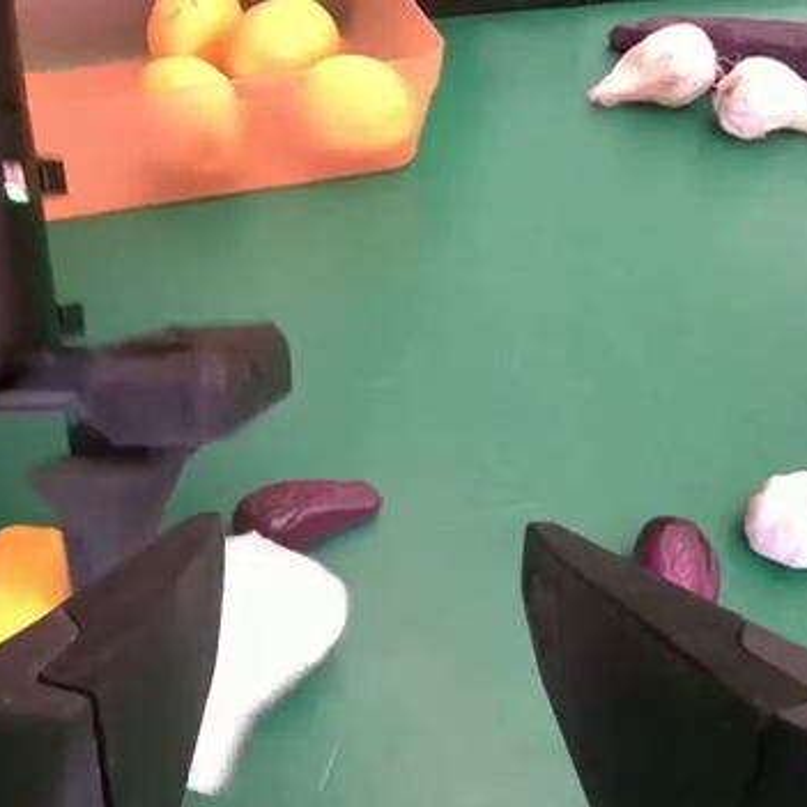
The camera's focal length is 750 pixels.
Distance from the fingertips to the white garlic bulb seen at (805, 518): 21 centimetres.
Aligning the claw with the small eggplant seen at (672, 548) in the gripper's own frame takes 11 centimetres right and 7 centimetres down.
The small eggplant seen at (672, 548) lies ahead of the gripper tips, along the gripper axis, by 12 centimetres.
